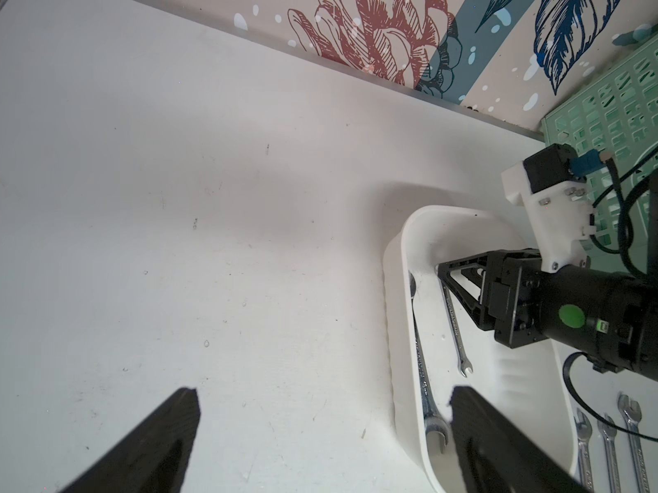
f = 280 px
**Question:** Taking 10 centimeters as the threshold, is the point at (82, 238) beyond it from the camera? Return JSON.
**Answer:** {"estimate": true}

**Question:** How far into the scene is the point at (1, 385), counting from the camera? Answer in cm. Return JSON.
**Answer:** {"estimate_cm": 21.2}

**Question:** Pick the nearer of the point at (136, 122) and the point at (117, 256). Return JSON.
**Answer:** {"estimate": "point at (117, 256)"}

